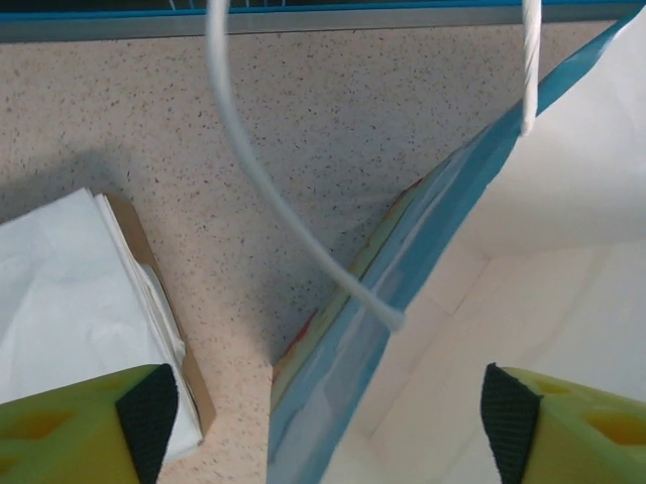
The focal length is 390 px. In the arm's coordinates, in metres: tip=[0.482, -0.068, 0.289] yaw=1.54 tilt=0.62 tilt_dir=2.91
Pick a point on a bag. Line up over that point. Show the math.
Bag: pixel (548, 299)
Where the gripper would land: (287, 318)
Offset right in the picture ≈ 0.173 m
Offset up in the picture ≈ 0.019 m
Picture right, in the arm's axes = (cos(yaw), sin(yaw)) = (cos(1.54), sin(1.54)) = (0.031, 1.000)
Picture up, in the arm's axes = (-sin(yaw), cos(yaw)) = (-1.000, 0.031)
Move = offset right × picture right + offset up × picture up = 0.173 × (0.031, 1.000) + 0.019 × (-1.000, 0.031) = (-0.014, 0.174) m
Goal = tip + move = (0.482, -0.068) + (-0.014, 0.174) = (0.468, 0.106) m
Distance to move = √((-0.014)² + 0.174²) = 0.175 m
Lined up before moving (within 0.02 m)? 0.175 ≥ 0.02, so no
